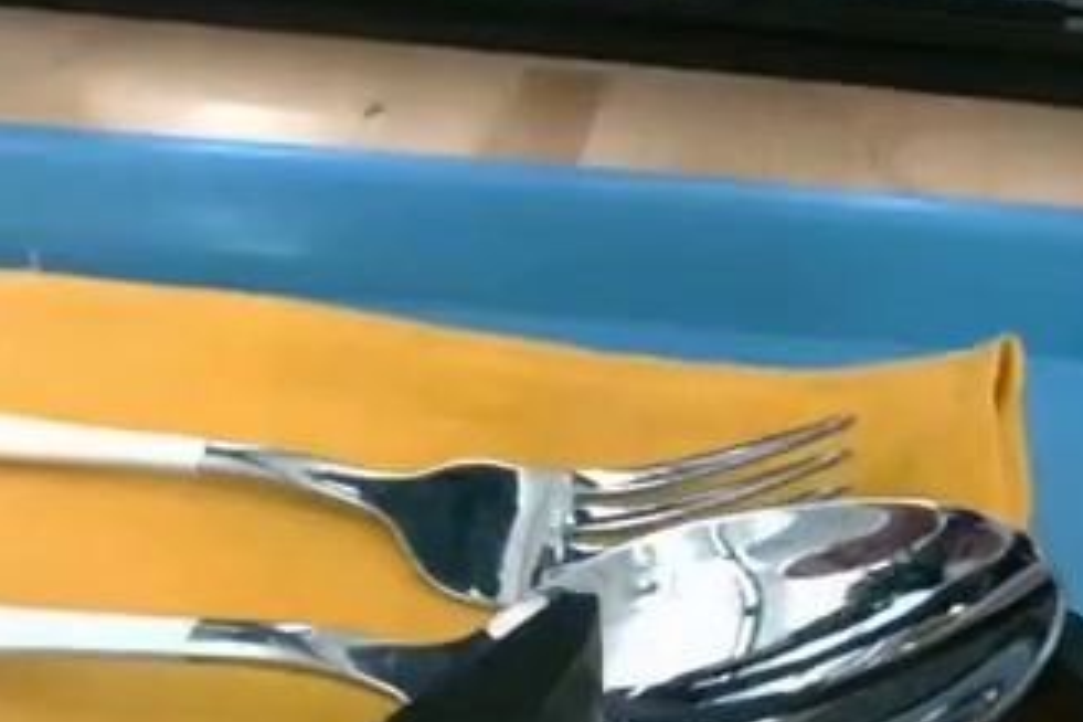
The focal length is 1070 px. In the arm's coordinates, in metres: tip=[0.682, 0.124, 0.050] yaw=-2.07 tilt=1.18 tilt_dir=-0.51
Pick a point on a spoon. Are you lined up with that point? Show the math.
Spoon: pixel (826, 627)
Going straight down, the gripper lands at: (790, 633)
Gap right in the image ≈ 0.004 m
Gap up in the image ≈ 0.000 m
Image right, in the arm's axes = (cos(yaw), sin(yaw)) = (cos(-2.07), sin(-2.07)) = (-0.479, -0.878)
Image up, in the arm's axes = (-sin(yaw), cos(yaw)) = (0.878, -0.479)
Move = gap right · image right + gap up · image up = 0.004 · (-0.479, -0.878) + 0.000 · (0.878, -0.479) = (-0.002, -0.004) m
Goal = tip + move = (0.682, 0.124) + (-0.002, -0.004) = (0.680, 0.120) m
Length of the move = √((-0.002)² + (-0.004)²) = 0.004 m
Lined up (within 0.02 m)? 0.004 < 0.02, so yes
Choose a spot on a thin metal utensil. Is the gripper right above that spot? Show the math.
Thin metal utensil: pixel (495, 521)
Going straight down, the gripper lands at: (790, 633)
Gap right in the image ≈ -0.038 m
Gap up in the image ≈ 0.040 m
Image right, in the arm's axes = (cos(yaw), sin(yaw)) = (cos(-2.07), sin(-2.07)) = (-0.479, -0.878)
Image up, in the arm's axes = (-sin(yaw), cos(yaw)) = (0.878, -0.479)
Move = gap right · image right + gap up · image up = -0.038 · (-0.479, -0.878) + 0.040 · (0.878, -0.479) = (0.053, 0.014) m
Goal = tip + move = (0.682, 0.124) + (0.053, 0.014) = (0.735, 0.138) m
Length of the move = √(0.053² + 0.014²) = 0.055 m
Lined up (within 0.02 m)? 0.055 ≥ 0.02, so no
